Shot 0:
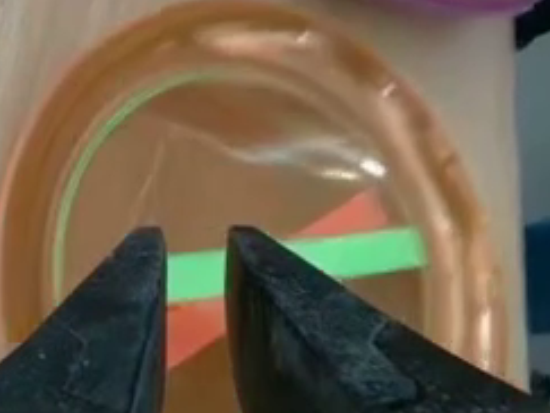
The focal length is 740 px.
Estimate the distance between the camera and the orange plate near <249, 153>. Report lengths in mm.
Measured from the camera, the orange plate near <249, 153> is 218 millimetres away.
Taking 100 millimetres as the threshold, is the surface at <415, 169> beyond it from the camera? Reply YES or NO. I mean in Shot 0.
YES.
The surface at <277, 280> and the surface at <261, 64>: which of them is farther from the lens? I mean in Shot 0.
Measured from the camera, the farther of the surface at <277, 280> and the surface at <261, 64> is the surface at <261, 64>.
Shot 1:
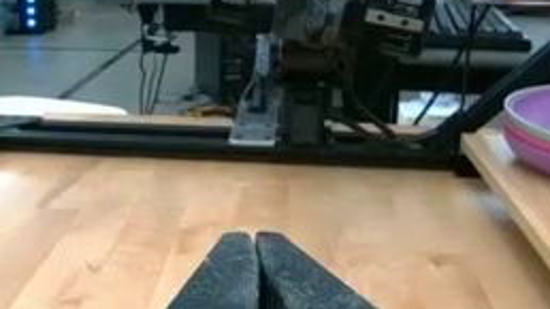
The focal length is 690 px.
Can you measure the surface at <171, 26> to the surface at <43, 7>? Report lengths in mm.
The actual distance between the surface at <171, 26> and the surface at <43, 7> is close to 3995 millimetres.
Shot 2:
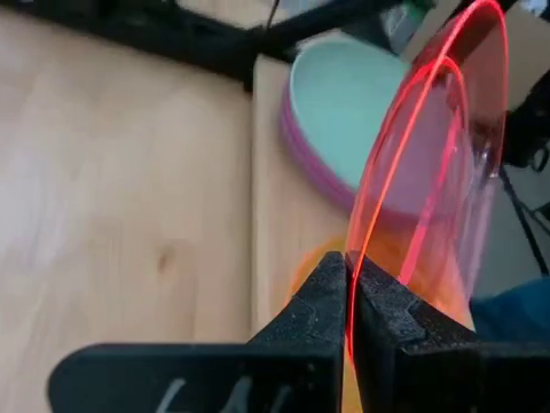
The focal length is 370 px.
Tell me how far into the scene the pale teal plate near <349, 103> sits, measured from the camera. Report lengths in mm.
The scene depth at the pale teal plate near <349, 103> is 336 millimetres.
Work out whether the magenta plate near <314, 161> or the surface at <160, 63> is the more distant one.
Of the magenta plate near <314, 161> and the surface at <160, 63>, the one with the larger depth is the surface at <160, 63>.
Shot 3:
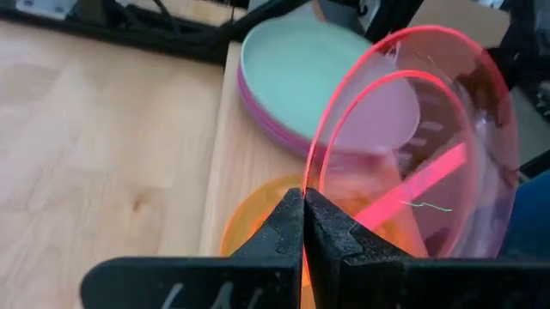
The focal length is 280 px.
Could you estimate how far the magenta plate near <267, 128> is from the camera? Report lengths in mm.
The magenta plate near <267, 128> is at a depth of 256 millimetres.
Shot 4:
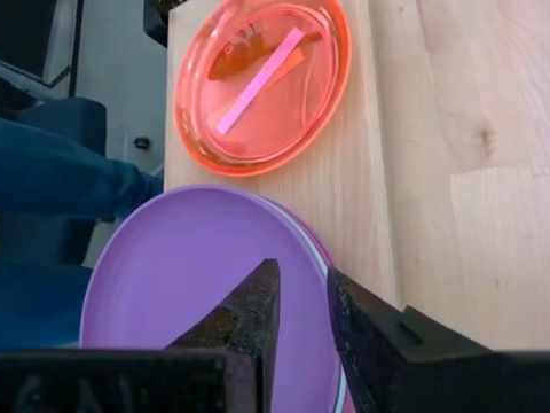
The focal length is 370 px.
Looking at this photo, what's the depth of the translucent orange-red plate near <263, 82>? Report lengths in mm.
Along the camera's viewing axis, the translucent orange-red plate near <263, 82> is 294 millimetres out.
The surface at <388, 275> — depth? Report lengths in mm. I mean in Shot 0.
The camera is separated from the surface at <388, 275> by 233 millimetres.
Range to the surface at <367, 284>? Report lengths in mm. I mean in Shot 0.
The camera is separated from the surface at <367, 284> by 229 millimetres.
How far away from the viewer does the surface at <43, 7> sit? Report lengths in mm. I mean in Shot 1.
Along the camera's viewing axis, the surface at <43, 7> is 4828 millimetres out.
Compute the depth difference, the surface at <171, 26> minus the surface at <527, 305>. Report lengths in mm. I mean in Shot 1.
With the surface at <527, 305> set to zero depth, the surface at <171, 26> sits at 722 millimetres.
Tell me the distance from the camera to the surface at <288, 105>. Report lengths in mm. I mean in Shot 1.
The distance between the camera and the surface at <288, 105> comes out to 764 millimetres.
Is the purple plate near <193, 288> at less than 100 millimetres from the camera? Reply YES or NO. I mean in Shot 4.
NO.
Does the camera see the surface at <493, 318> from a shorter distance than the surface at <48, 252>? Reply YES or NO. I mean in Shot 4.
YES.
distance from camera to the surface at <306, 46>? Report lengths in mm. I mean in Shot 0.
The surface at <306, 46> sits 227 millimetres from the camera.
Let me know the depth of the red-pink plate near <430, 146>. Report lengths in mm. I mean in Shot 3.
The red-pink plate near <430, 146> lies at roughly 154 millimetres from the camera.
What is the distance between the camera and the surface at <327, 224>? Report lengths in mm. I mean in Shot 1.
The scene depth at the surface at <327, 224> is 614 millimetres.
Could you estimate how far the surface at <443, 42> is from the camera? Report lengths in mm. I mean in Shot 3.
From the lens, the surface at <443, 42> is about 147 millimetres away.
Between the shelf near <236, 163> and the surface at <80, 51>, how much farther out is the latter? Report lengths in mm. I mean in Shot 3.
Subtracting the depth of the shelf near <236, 163> from that of the surface at <80, 51> gives 93 millimetres.
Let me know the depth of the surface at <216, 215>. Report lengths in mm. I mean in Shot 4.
Looking through the camera, the surface at <216, 215> is about 256 millimetres away.
